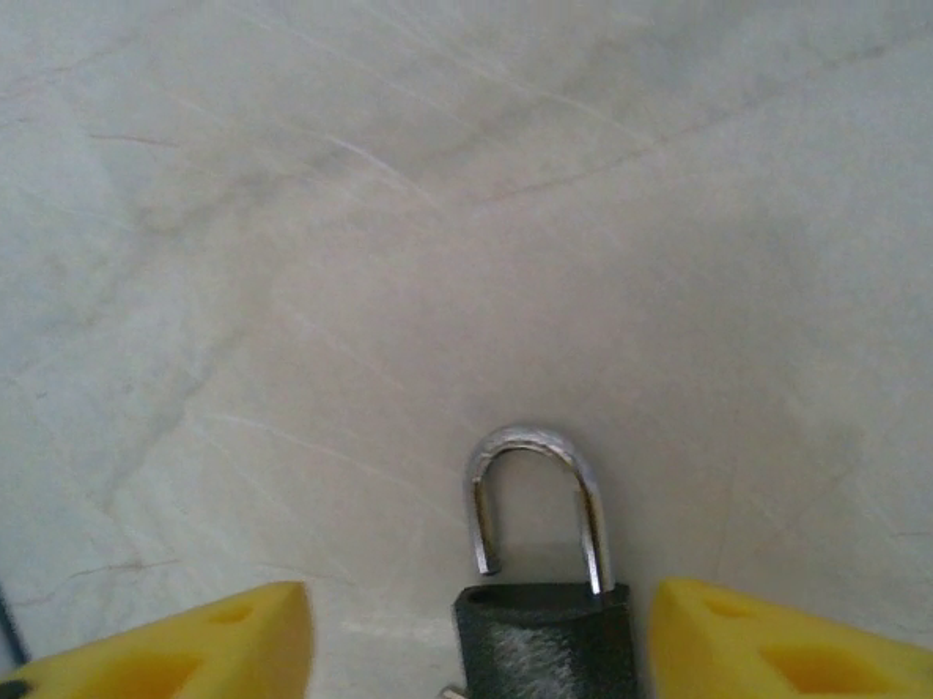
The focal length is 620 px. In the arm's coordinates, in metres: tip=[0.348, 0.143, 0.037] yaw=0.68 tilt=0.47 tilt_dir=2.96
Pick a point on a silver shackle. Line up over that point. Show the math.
Silver shackle: pixel (531, 438)
Where the gripper would land: (521, 552)
Gap right in the picture ≈ 0.002 m
Gap up in the picture ≈ 0.022 m
Picture right, in the arm's axes = (cos(yaw), sin(yaw)) = (cos(0.68), sin(0.68)) = (0.778, 0.629)
Picture up, in the arm's axes = (-sin(yaw), cos(yaw)) = (-0.629, 0.778)
Move = gap right * picture right + gap up * picture up = 0.002 * (0.778, 0.629) + 0.022 * (-0.629, 0.778) = (-0.012, 0.018) m
Target = tip + move = (0.348, 0.143) + (-0.012, 0.018) = (0.336, 0.161) m
Distance to move = sqrt((-0.012)^2 + 0.018^2) = 0.022 m
Lined up to begin with (within 0.02 m)? 0.022 >= 0.02, so no
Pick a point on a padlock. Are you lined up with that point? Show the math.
Padlock: pixel (548, 668)
Where the gripper would land: (521, 552)
Gap right in the picture ≈ 0.009 m
Gap up in the picture ≈ -0.013 m
Picture right, in the arm's axes = (cos(yaw), sin(yaw)) = (cos(0.68), sin(0.68)) = (0.778, 0.629)
Picture up, in the arm's axes = (-sin(yaw), cos(yaw)) = (-0.629, 0.778)
Move = gap right * picture right + gap up * picture up = 0.009 * (0.778, 0.629) + (-0.013) * (-0.629, 0.778) = (0.015, -0.004) m
Target = tip + move = (0.348, 0.143) + (0.015, -0.004) = (0.363, 0.139) m
Distance to move = sqrt(0.015^2 + (-0.004)^2) = 0.016 m
Lined up (within 0.02 m)? 0.016 < 0.02, so yes
